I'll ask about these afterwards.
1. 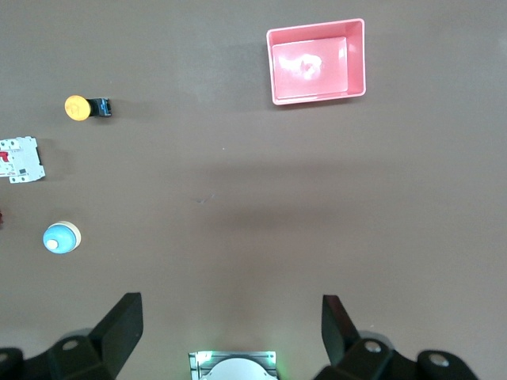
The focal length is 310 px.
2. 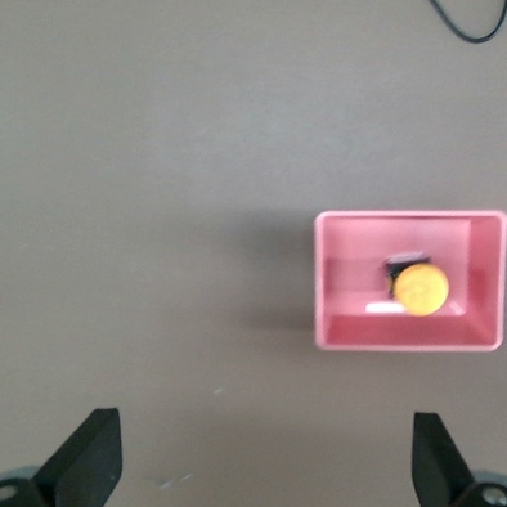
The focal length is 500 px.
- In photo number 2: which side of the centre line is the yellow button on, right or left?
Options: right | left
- right
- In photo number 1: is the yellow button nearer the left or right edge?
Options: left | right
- left
